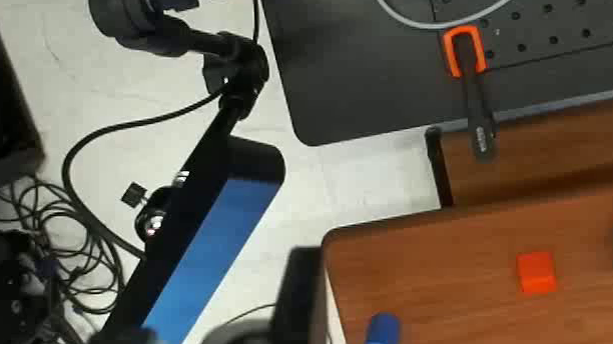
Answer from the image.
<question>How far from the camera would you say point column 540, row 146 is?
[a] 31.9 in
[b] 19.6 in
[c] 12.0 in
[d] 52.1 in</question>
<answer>[d]</answer>
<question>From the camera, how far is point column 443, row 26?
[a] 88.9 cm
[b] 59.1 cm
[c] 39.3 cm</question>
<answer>[b]</answer>
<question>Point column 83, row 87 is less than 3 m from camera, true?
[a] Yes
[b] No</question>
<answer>[a]</answer>
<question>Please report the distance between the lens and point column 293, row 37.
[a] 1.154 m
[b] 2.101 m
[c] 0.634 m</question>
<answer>[c]</answer>
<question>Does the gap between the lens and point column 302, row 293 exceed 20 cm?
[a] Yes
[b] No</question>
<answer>[b]</answer>
